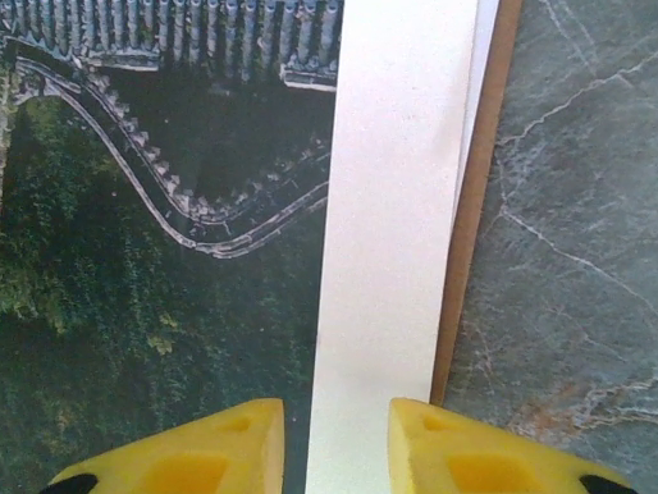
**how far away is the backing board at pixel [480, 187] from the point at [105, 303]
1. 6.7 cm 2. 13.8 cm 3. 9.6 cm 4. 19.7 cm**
3

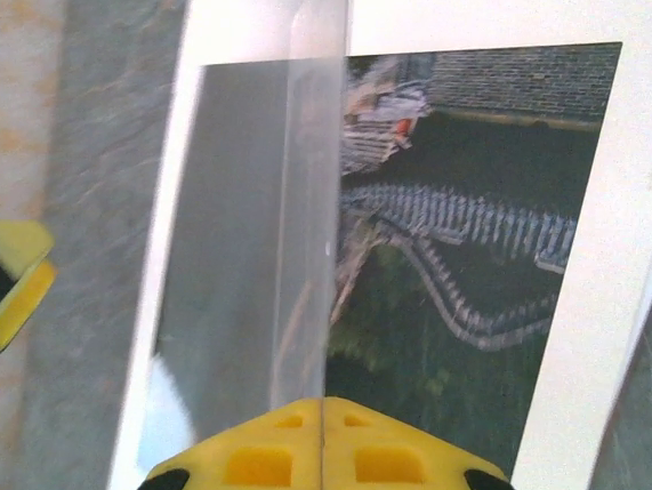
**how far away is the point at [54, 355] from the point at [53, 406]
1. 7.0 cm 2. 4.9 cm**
2

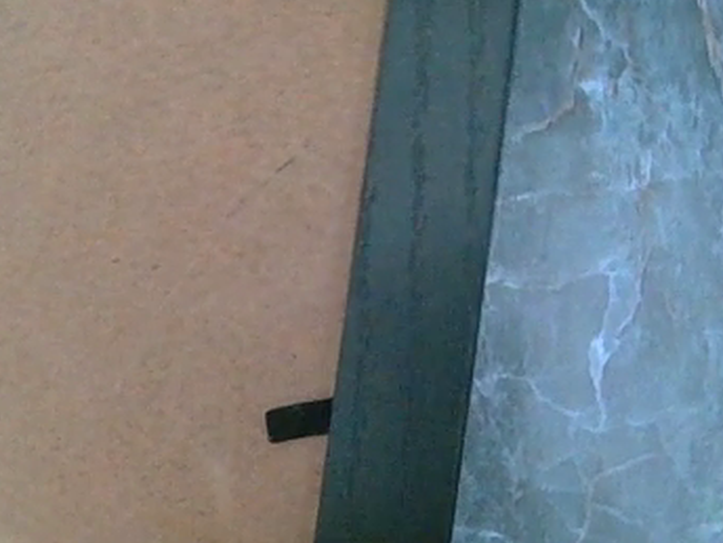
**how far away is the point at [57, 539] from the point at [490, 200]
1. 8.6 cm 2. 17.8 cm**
1

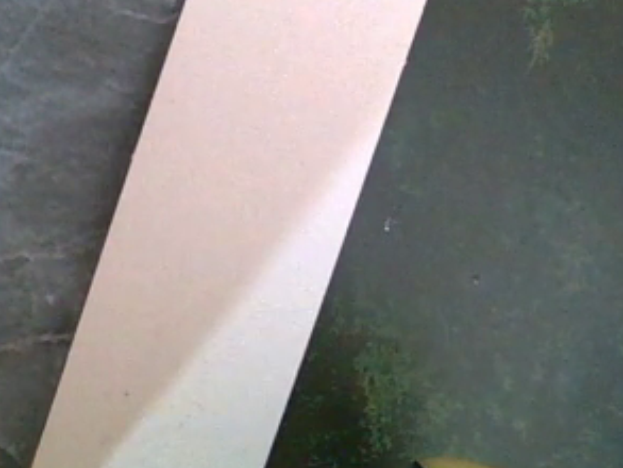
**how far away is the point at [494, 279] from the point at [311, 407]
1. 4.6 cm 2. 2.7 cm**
2

